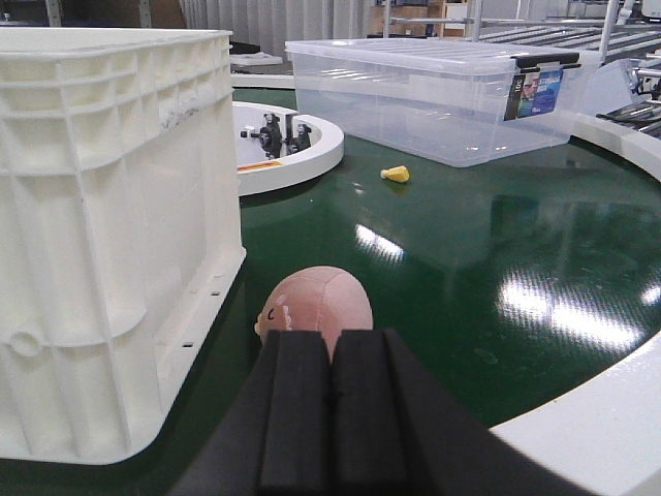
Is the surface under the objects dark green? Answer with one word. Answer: Yes
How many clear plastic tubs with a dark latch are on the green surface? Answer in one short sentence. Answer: There is one clear plastic tub with a dark latch.
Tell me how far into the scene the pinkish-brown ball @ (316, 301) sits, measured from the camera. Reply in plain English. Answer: I'd estimate 344 mm.
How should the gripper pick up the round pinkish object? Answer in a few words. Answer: Grip gently around its sides.
